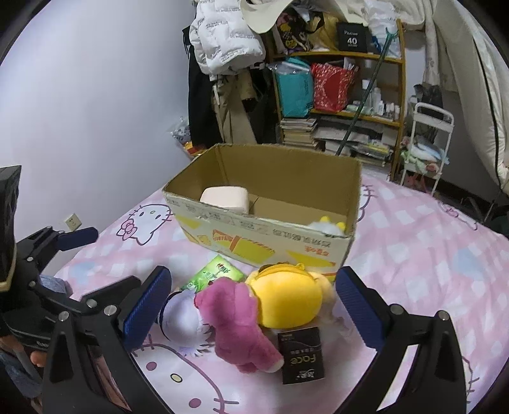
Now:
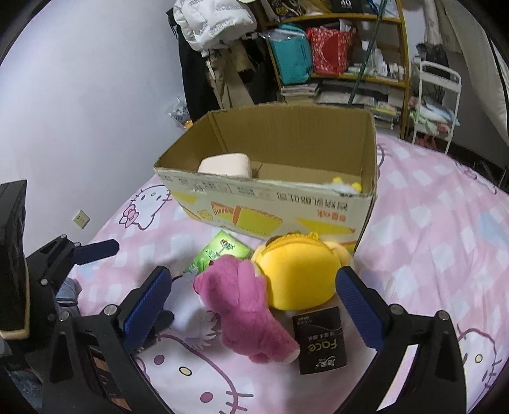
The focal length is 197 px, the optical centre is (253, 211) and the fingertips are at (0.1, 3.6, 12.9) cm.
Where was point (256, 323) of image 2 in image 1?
[248, 335]
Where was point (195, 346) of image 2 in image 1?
[188, 355]
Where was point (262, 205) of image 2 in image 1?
[258, 238]
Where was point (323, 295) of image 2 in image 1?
[305, 317]
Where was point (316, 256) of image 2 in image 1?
[301, 284]
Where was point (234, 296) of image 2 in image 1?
[230, 312]
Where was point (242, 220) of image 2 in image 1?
[238, 248]
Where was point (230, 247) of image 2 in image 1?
[226, 270]
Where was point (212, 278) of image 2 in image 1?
[211, 295]
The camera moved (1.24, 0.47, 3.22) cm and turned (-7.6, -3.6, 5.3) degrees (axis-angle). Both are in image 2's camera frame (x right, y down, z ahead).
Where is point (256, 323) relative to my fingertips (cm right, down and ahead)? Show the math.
Same point in image 1: (248, 335)
Lens distortion: too large to triangulate
Depth ~ 14.0 cm
Right of the camera ~ 0.3 cm
Down from the camera ~ 9.0 cm
From the fingertips = (right, down, depth) - fingertips = (0.3, 9.0, 14.0) - (0.1, 3.6, 12.9) = (0.2, 5.4, 1.1) cm
Between the fingers? no
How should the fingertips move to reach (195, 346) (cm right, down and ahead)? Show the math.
Same point in image 1: (188, 355)
Lens distortion: too large to triangulate
Depth ~ 16.4 cm
Right of the camera ~ -6.0 cm
Down from the camera ~ 14.0 cm
From the fingertips = (right, down, depth) - fingertips = (-6.0, 14.0, 16.4) - (0.1, 3.6, 12.9) = (-6.1, 10.4, 3.5) cm
Between the fingers? no
